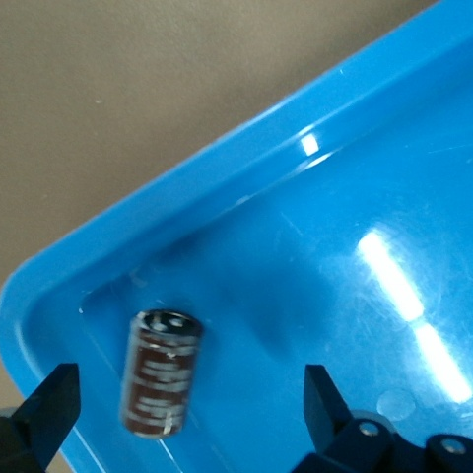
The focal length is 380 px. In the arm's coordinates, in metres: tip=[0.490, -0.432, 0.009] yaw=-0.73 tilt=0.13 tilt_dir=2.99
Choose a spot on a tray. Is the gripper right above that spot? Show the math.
Tray: at (223, 168)
Where the gripper would land: (192, 385)
Gap right in the picture ≈ 0.016 m
Gap up in the picture ≈ 0.091 m
Picture right, in the arm's axes = (cos(yaw), sin(yaw)) = (cos(-0.73), sin(-0.73)) = (0.745, -0.667)
Picture up, in the arm's axes = (-sin(yaw), cos(yaw)) = (0.667, 0.745)
Move = gap right × picture right + gap up × picture up = 0.016 × (0.745, -0.667) + 0.091 × (0.667, 0.745) = (0.073, 0.057) m
Goal = tip + move = (0.490, -0.432) + (0.073, 0.057) = (0.563, -0.375) m
Distance to move = √(0.073² + 0.057²) = 0.093 m
Lined up (within 0.02 m)? 0.093 ≥ 0.02, so no
